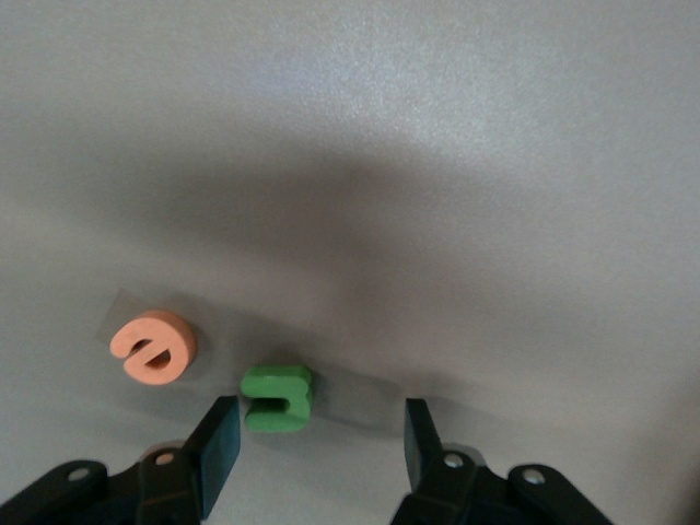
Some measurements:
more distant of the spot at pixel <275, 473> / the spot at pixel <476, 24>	The spot at pixel <275, 473>
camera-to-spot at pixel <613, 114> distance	13.1 centimeters
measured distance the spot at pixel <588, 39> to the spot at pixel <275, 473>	18.6 centimeters
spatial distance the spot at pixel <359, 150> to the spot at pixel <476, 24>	5.0 centimeters
